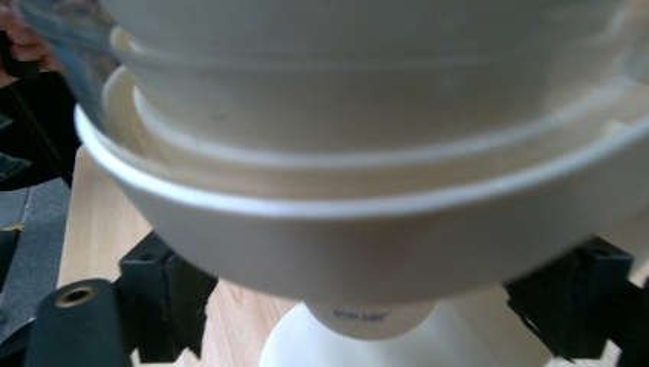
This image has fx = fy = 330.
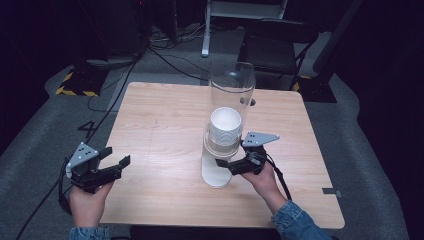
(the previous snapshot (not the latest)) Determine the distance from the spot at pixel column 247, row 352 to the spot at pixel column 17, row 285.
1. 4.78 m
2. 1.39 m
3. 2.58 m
2. 1.39 m
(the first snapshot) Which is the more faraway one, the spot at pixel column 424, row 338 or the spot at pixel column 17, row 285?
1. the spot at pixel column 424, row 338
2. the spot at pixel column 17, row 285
2. the spot at pixel column 17, row 285
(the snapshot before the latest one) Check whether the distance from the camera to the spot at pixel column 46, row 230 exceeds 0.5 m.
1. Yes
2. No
1. Yes
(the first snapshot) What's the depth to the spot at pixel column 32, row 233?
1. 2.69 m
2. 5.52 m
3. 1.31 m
3. 1.31 m
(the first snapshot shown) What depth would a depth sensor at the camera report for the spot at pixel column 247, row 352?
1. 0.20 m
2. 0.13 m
1. 0.20 m
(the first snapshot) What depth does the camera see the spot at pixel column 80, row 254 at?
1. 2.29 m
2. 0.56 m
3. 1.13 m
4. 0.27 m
4. 0.27 m
